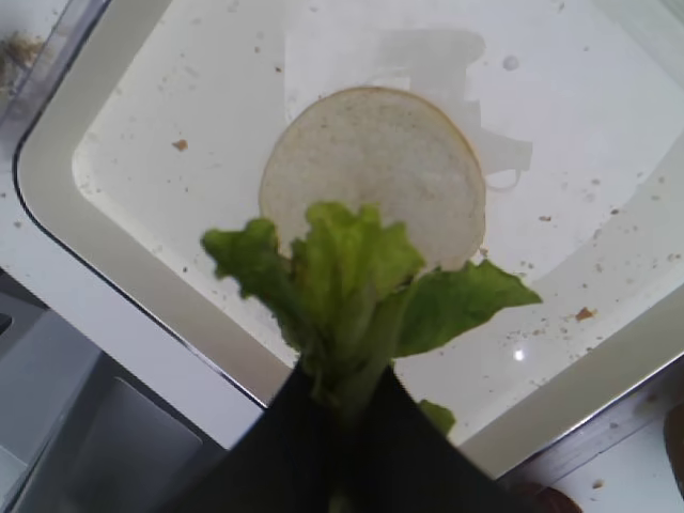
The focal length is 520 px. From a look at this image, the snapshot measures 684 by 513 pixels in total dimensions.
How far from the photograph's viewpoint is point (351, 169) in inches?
8.25

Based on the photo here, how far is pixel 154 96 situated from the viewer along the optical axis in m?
0.227

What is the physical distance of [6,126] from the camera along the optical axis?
0.709 feet

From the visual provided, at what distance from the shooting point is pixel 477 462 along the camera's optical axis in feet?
0.823

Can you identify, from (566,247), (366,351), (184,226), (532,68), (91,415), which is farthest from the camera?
(91,415)

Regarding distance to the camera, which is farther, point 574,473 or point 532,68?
point 574,473

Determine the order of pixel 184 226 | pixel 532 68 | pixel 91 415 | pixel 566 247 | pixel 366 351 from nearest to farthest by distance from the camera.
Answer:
1. pixel 366 351
2. pixel 532 68
3. pixel 566 247
4. pixel 184 226
5. pixel 91 415

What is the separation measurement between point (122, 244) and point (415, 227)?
13.8cm

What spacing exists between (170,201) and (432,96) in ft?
0.417

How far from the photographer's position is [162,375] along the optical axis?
283 millimetres

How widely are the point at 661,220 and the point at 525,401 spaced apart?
0.330 feet

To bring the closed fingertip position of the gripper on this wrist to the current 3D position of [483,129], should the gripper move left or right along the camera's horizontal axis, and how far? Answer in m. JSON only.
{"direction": "right", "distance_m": 0.056}

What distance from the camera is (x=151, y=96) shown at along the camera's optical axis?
0.227 meters

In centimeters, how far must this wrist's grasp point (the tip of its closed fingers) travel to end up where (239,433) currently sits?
19.1

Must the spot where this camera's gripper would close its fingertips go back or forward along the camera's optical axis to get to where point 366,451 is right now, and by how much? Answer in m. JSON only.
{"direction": "back", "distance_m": 0.042}

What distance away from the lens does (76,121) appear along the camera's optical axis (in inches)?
9.07

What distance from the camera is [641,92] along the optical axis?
19.8 centimetres

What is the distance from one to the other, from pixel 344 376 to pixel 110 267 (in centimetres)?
17.4

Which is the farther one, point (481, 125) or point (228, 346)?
point (228, 346)

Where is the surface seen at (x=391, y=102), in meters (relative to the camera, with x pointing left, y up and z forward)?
(-0.018, 0.053, 0.200)

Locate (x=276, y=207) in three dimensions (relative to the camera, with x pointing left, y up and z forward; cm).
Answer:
(2.9, 1.4, 22.2)

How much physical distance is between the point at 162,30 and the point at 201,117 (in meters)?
0.037

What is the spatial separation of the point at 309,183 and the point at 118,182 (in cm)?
9.5

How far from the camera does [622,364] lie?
222 millimetres

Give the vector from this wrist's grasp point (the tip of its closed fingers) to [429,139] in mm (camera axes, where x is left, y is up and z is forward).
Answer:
(-33, 72, 82)

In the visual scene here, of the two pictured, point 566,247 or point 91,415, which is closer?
point 566,247

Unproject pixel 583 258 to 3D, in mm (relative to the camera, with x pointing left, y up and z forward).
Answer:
(-101, -7, 222)
